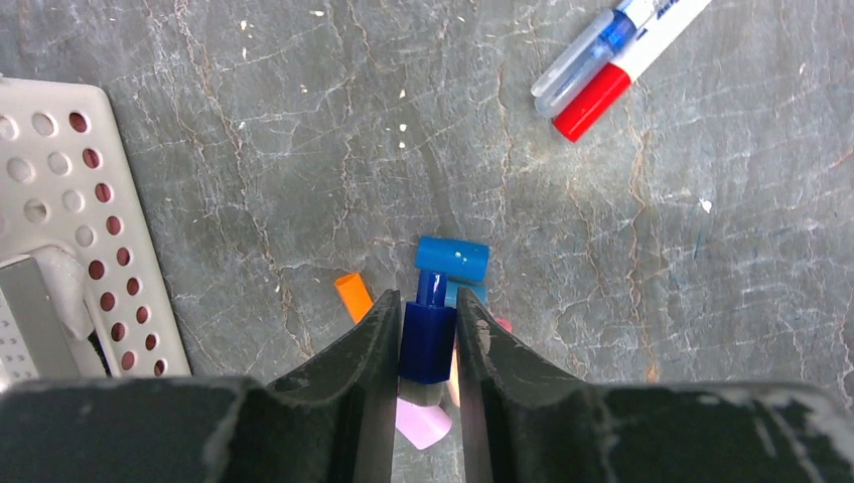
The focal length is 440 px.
How far are the gripper fingertips from the dark blue pen cap at <427, 347>?
Answer: About 2.4cm.
